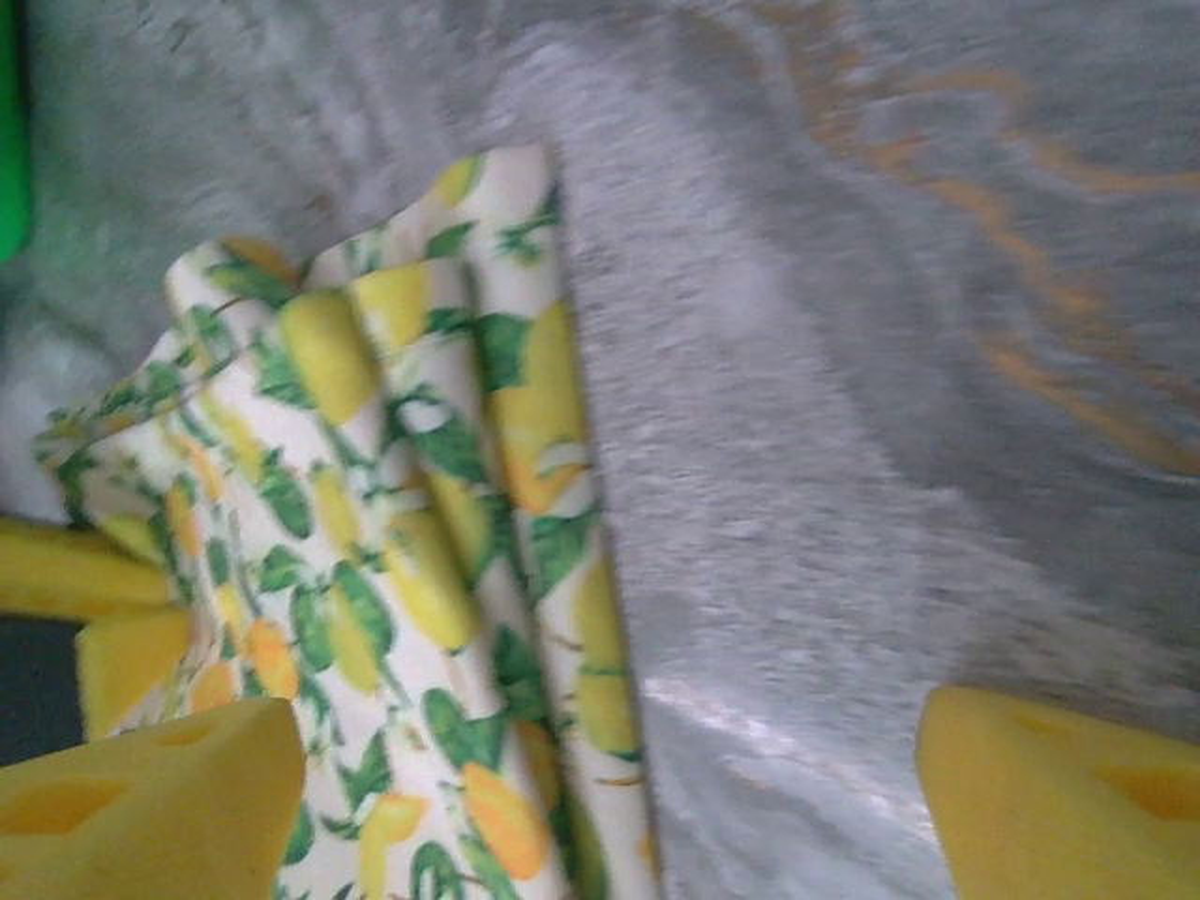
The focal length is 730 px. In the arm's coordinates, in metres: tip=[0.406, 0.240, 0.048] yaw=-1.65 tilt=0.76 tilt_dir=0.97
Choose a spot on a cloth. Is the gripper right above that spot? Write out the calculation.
Cloth: pixel (347, 458)
Going straight down, the gripper lands at: (730, 658)
Error right in the image ≈ -0.063 m
Error up in the image ≈ 0.031 m
Image right, in the arm's axes = (cos(yaw), sin(yaw)) = (cos(-1.65), sin(-1.65)) = (-0.079, -0.997)
Image up, in the arm's axes = (-sin(yaw), cos(yaw)) = (0.997, -0.079)
Move = error right × image right + error up × image up = -0.063 × (-0.079, -0.997) + 0.031 × (0.997, -0.079) = (0.036, 0.060) m
New position = tip + move = (0.406, 0.240) + (0.036, 0.060) = (0.442, 0.300) m
Distance to move = √(0.036² + 0.060²) = 0.070 m
Lined up (within 0.02 m)? 0.070 ≥ 0.02, so no
